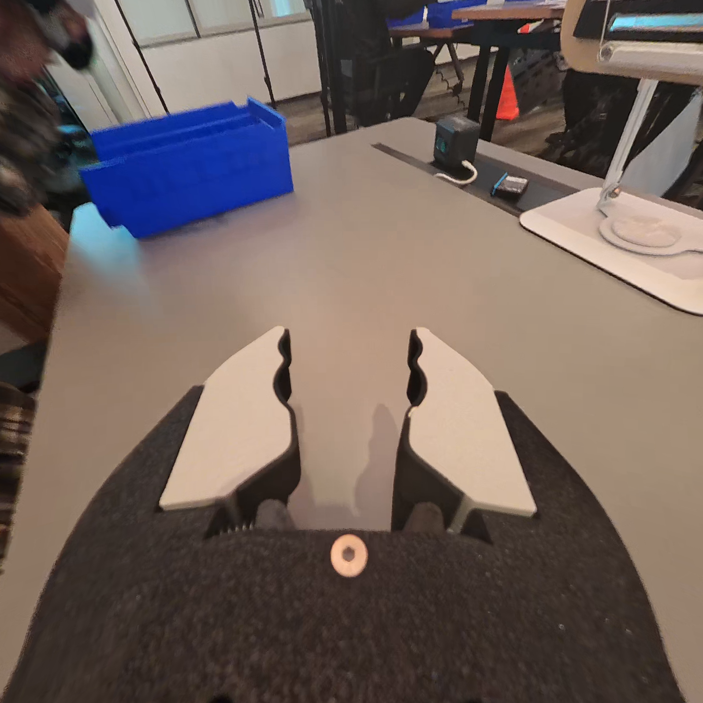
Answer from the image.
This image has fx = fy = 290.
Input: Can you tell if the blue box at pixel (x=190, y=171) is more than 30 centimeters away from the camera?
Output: yes
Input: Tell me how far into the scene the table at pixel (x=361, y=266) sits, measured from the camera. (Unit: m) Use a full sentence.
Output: The depth of the table at pixel (x=361, y=266) is 0.361 meters.
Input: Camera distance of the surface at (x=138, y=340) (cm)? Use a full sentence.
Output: The surface at (x=138, y=340) appears at a camera distance of 31.4 centimeters.
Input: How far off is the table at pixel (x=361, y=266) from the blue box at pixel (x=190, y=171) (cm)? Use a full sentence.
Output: The segment joining the blue box at pixel (x=190, y=171) and the table at pixel (x=361, y=266) has a length of 29.2 centimeters.
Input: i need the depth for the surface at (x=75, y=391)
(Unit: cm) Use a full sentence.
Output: The surface at (x=75, y=391) has a depth from the camera of 27.8 centimeters.
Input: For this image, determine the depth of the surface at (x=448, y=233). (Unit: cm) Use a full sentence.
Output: In camera coordinates, the surface at (x=448, y=233) has a depth of 39.0 centimeters.
